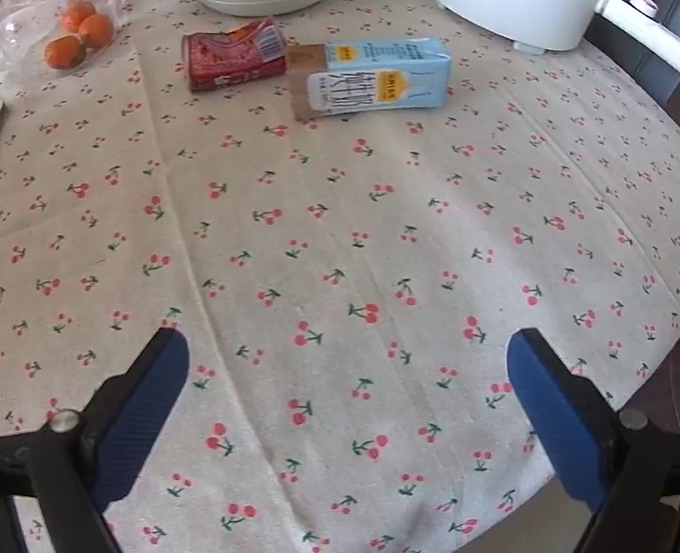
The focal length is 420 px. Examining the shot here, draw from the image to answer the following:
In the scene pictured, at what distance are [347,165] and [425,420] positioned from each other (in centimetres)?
17.6

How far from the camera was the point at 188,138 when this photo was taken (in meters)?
0.28

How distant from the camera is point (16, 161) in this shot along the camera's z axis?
25.3 cm

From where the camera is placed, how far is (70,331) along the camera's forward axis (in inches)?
8.20

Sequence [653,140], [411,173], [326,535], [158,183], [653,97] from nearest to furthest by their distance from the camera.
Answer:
1. [326,535]
2. [158,183]
3. [411,173]
4. [653,140]
5. [653,97]

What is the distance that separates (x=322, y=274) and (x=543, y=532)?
0.50 meters

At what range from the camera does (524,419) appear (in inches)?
8.20

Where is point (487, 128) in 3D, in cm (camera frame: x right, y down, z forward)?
(12.1, -11.9, 30.9)

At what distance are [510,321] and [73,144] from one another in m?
0.34

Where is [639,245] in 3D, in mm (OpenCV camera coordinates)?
(235, -16, 264)

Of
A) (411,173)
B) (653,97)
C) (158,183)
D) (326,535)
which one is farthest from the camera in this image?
(653,97)

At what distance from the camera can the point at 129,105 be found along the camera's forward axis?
0.29 meters

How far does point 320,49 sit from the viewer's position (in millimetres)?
264

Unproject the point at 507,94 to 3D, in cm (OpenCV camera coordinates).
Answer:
(15.6, -16.4, 33.6)

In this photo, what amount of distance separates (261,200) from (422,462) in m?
0.18

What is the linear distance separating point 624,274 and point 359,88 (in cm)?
23.8

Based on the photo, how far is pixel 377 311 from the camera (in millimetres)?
236

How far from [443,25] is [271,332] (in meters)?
0.38

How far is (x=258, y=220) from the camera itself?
0.26m

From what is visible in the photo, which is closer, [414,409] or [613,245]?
[414,409]

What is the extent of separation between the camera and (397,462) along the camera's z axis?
0.20m

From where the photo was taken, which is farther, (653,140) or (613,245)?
(653,140)

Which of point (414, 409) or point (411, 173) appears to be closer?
point (414, 409)
